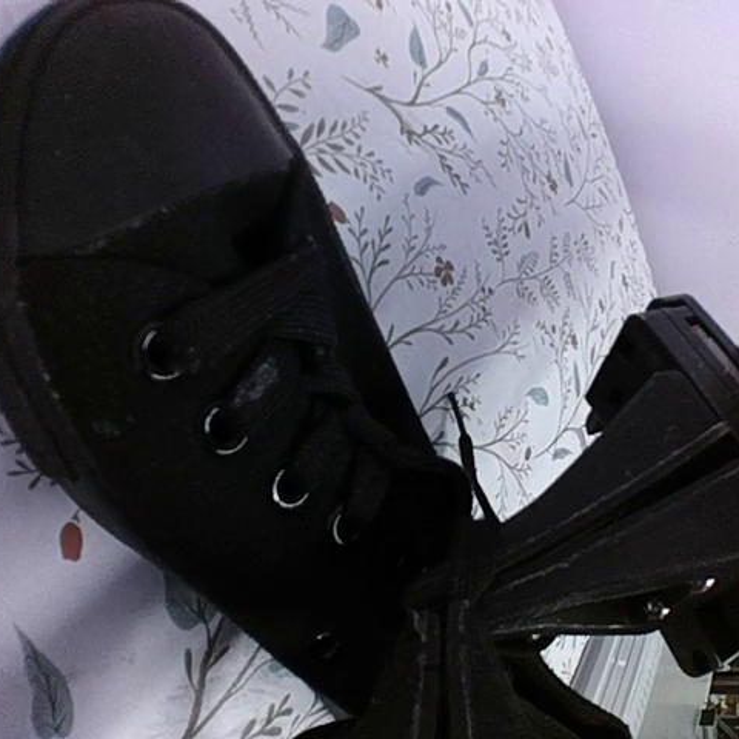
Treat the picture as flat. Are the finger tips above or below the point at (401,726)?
above
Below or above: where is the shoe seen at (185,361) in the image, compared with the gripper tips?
above
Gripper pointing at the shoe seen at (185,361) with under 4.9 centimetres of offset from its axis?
no
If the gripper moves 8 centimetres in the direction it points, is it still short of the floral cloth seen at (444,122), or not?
yes
